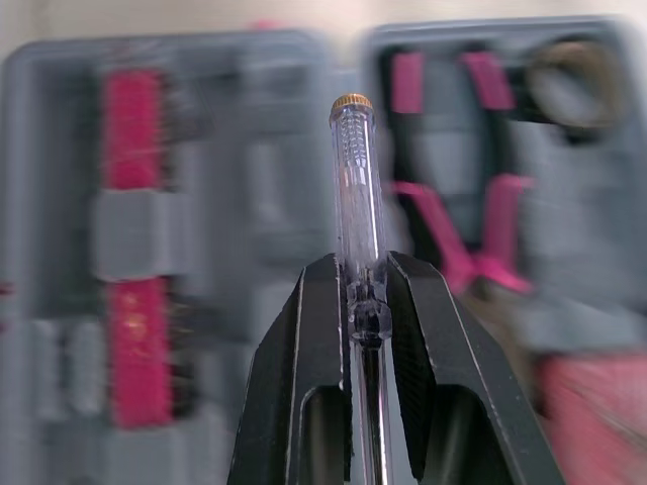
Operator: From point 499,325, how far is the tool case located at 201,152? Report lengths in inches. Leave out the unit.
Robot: 4.8
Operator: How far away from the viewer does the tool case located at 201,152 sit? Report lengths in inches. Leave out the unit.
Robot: 5.6
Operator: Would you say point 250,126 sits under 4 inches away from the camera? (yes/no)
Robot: no
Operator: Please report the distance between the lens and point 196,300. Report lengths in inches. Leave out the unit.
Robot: 5.3
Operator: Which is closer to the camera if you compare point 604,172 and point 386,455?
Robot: point 386,455
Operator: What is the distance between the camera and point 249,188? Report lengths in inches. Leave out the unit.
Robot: 5.7
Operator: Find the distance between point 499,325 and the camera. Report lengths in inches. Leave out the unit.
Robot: 5.4
